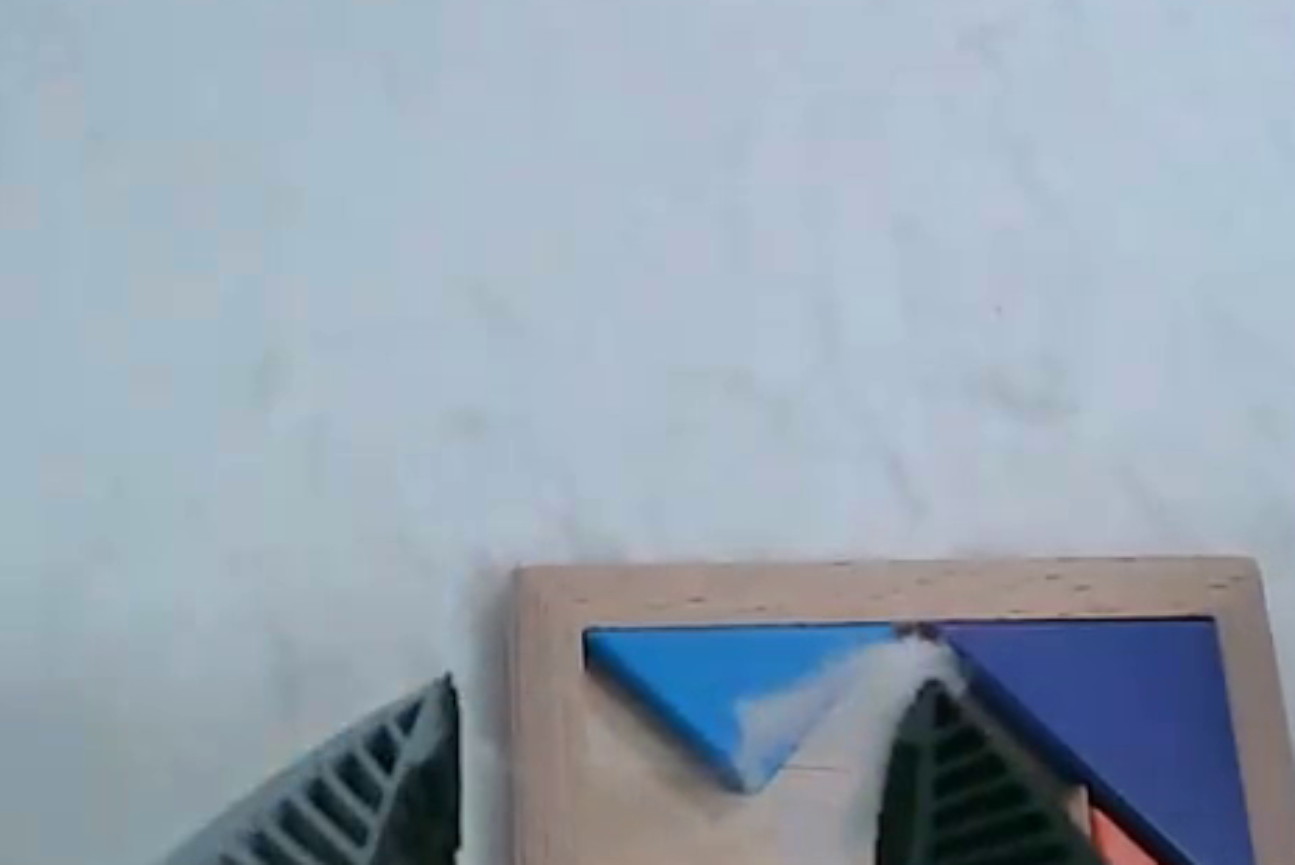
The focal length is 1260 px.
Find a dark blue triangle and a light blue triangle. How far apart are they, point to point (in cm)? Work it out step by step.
Dark blue triangle: pixel (1120, 701), depth ≈ 19.1 cm
Light blue triangle: pixel (689, 673), depth ≈ 18.4 cm
Offset across the image ≈ 6.6 cm
Depth offset = 19.1 - 18.4 = 0.7 cm
Straight-line distance = sqrt(offset across the image^2 + depth offset^2) = sqrt(6.6^2 + 0.7^2) = 6.6 cm
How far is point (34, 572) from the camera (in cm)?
18.8
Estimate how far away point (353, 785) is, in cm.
11.2
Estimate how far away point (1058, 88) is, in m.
0.23
